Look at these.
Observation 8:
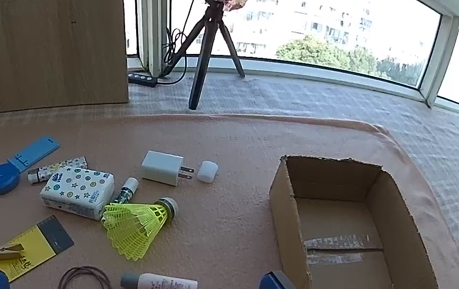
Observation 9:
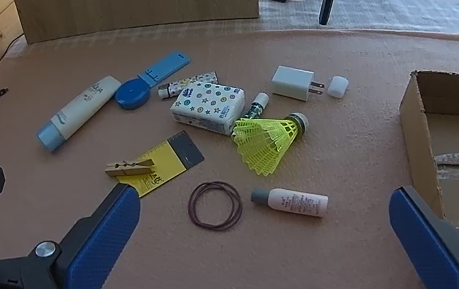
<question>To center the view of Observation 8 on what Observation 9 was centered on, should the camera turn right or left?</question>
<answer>left</answer>
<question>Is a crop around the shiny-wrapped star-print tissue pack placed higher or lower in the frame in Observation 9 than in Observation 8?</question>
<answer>higher</answer>
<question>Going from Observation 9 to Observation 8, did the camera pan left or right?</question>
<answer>right</answer>
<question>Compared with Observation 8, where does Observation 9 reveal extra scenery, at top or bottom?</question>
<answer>bottom</answer>
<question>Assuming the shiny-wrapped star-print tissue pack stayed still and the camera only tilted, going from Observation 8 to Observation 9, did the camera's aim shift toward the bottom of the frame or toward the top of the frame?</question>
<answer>toward the bottom of the frame</answer>
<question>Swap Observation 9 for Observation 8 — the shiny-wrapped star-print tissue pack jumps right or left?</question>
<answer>left</answer>
